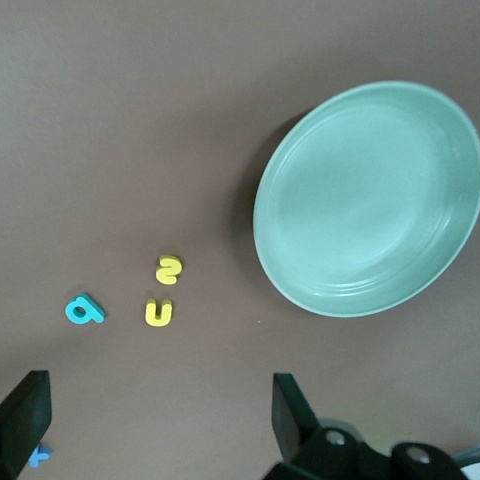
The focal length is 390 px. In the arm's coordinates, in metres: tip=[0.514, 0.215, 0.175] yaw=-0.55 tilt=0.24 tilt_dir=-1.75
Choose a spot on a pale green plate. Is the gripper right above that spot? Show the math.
Pale green plate: at (368, 200)
Where the gripper would land: (156, 241)
Offset right in the picture ≈ 0.183 m
Offset up in the picture ≈ 0.030 m
Picture right, in the arm's axes = (cos(yaw), sin(yaw)) = (cos(-0.55), sin(-0.55)) = (0.853, -0.523)
Picture up, in the arm's axes = (-sin(yaw), cos(yaw)) = (0.523, 0.853)
Move = offset right * picture right + offset up * picture up = 0.183 * (0.853, -0.523) + 0.030 * (0.523, 0.853) = (0.172, -0.070) m
New position = tip + move = (0.514, 0.215) + (0.172, -0.070) = (0.686, 0.145) m
Length of the move = sqrt(0.172^2 + (-0.070)^2) = 0.186 m
Lined up (within 0.02 m)? 0.186 >= 0.02, so no
